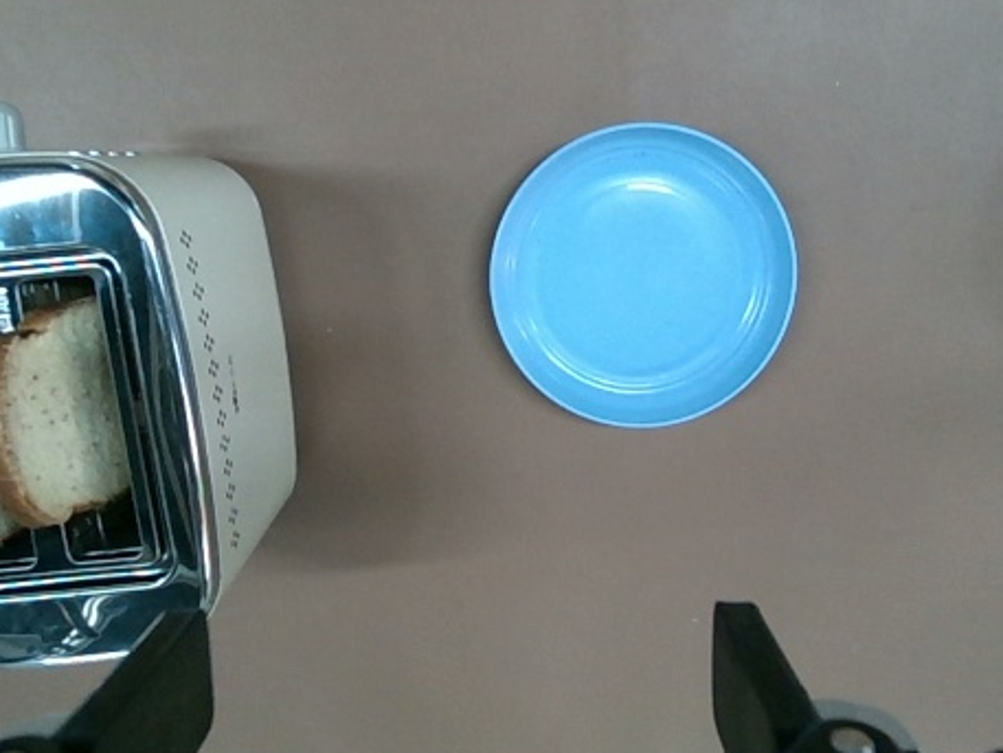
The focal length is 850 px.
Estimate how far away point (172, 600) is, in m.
0.415
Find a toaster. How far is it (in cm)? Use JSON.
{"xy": [3, 231], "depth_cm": 38.0}
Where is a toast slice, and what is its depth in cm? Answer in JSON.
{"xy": [42, 389], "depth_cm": 38.0}
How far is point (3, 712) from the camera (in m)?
0.616
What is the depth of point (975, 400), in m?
0.590
